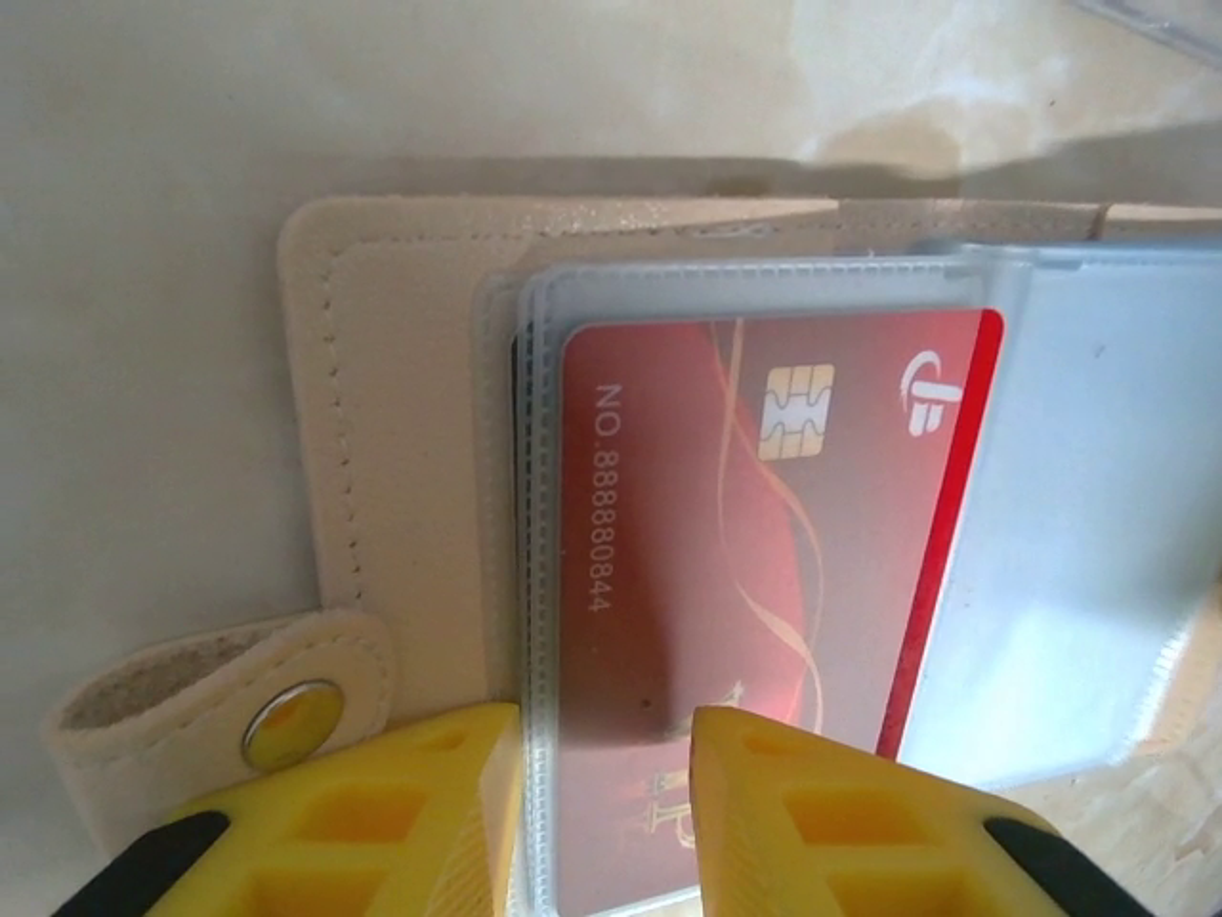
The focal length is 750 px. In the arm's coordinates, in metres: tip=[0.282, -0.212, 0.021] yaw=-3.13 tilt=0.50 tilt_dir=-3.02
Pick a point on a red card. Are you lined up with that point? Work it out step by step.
Red card: at (764, 554)
Going straight down, the gripper lands at: (604, 739)
Error right in the picture ≈ 0.019 m
Error up in the picture ≈ 0.023 m
Picture right, in the arm's axes = (cos(yaw), sin(yaw)) = (cos(-3.13), sin(-3.13)) = (-1.000, -0.012)
Picture up, in the arm's axes = (-sin(yaw), cos(yaw)) = (0.012, -1.000)
Move = error right * picture right + error up * picture up = 0.019 * (-1.000, -0.012) + 0.023 * (0.012, -1.000) = (-0.019, -0.023) m
Goal = tip + move = (0.282, -0.212) + (-0.019, -0.023) = (0.263, -0.235) m
Length of the move = sqrt((-0.019)^2 + (-0.023)^2) = 0.030 m
Lined up (within 0.02 m)? 0.030 >= 0.02, so no
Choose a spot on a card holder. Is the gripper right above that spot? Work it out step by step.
Card holder: at (411, 478)
Going straight down, the gripper lands at: (604, 739)
Error right in the picture ≈ -0.020 m
Error up in the picture ≈ 0.037 m
Picture right, in the arm's axes = (cos(yaw), sin(yaw)) = (cos(-3.13), sin(-3.13)) = (-1.000, -0.012)
Picture up, in the arm's axes = (-sin(yaw), cos(yaw)) = (0.012, -1.000)
Move = error right * picture right + error up * picture up = -0.020 * (-1.000, -0.012) + 0.037 * (0.012, -1.000) = (0.020, -0.037) m
Goal = tip + move = (0.282, -0.212) + (0.020, -0.037) = (0.302, -0.249) m
Length of the move = sqrt(0.020^2 + (-0.037)^2) = 0.042 m
Lined up (within 0.02 m)? 0.042 >= 0.02, so no
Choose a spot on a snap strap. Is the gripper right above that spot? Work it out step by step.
Snap strap: at (230, 707)
Going straight down, the gripper lands at: (604, 739)
Error right in the picture ≈ -0.040 m
Error up in the picture ≈ 0.019 m
Picture right, in the arm's axes = (cos(yaw), sin(yaw)) = (cos(-3.13), sin(-3.13)) = (-1.000, -0.012)
Picture up, in the arm's axes = (-sin(yaw), cos(yaw)) = (0.012, -1.000)
Move = error right * picture right + error up * picture up = -0.040 * (-1.000, -0.012) + 0.019 * (0.012, -1.000) = (0.040, -0.019) m
Goal = tip + move = (0.282, -0.212) + (0.040, -0.019) = (0.322, -0.231) m
Length of the move = sqrt(0.040^2 + (-0.019)^2) = 0.044 m
Lined up (within 0.02 m)? 0.044 >= 0.02, so no
